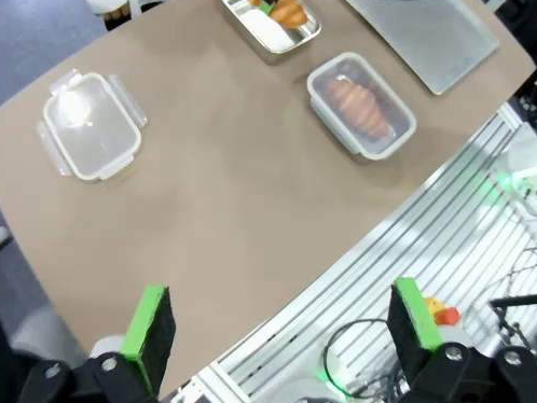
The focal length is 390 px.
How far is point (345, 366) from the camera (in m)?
0.71
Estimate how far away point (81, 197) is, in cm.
58.7
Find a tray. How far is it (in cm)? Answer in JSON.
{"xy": [258, 30], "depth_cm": 72.8}
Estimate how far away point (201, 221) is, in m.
0.61
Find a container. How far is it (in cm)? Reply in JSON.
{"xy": [316, 81], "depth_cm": 66.4}
